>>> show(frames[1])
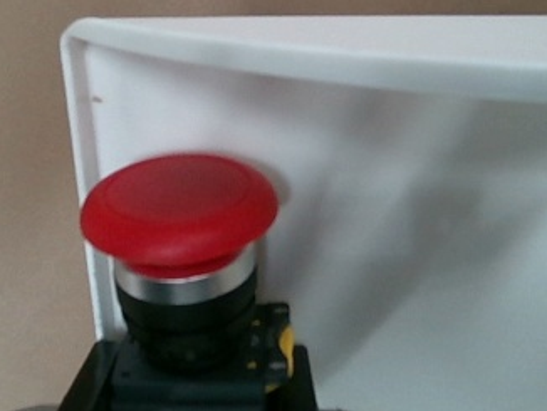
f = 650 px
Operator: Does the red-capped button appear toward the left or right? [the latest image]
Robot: left
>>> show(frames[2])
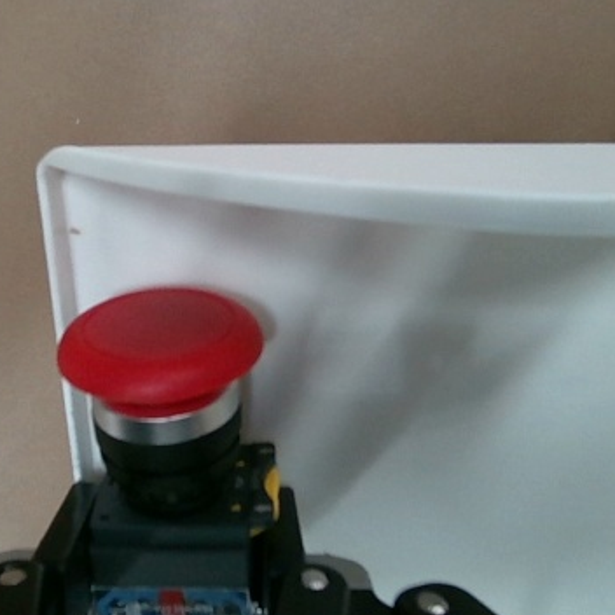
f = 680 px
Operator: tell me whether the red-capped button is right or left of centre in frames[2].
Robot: left
